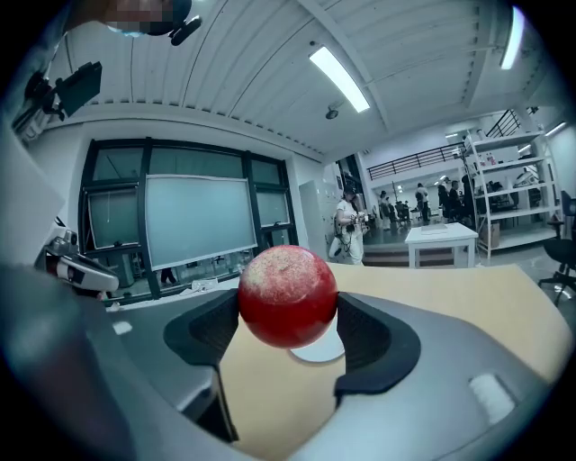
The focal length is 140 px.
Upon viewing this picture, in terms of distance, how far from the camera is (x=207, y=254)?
175.0 cm

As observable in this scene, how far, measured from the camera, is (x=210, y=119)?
4.820 feet

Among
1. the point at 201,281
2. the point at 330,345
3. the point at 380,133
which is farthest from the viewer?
the point at 380,133

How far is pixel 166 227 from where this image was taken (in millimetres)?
1419

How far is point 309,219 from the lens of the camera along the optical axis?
8.398 feet

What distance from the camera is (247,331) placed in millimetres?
321

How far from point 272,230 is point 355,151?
259.9cm

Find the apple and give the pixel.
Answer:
(288, 296)

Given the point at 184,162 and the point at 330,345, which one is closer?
the point at 330,345

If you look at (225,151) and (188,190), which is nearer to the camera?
(188,190)

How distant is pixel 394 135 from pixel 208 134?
3.44 m

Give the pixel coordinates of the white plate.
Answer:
[317, 353]

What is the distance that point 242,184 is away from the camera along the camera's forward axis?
2.24 m

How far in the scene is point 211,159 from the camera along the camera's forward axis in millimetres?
1965

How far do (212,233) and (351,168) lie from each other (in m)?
5.34

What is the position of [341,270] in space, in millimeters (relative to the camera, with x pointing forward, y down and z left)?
(675, 230, -278)

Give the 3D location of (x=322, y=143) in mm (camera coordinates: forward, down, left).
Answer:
(2805, -1929, -777)

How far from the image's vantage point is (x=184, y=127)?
1.31 meters

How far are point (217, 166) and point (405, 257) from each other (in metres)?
3.94
